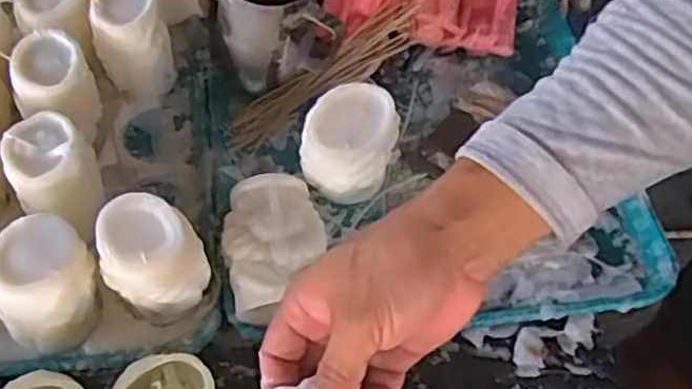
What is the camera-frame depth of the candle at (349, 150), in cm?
54.8
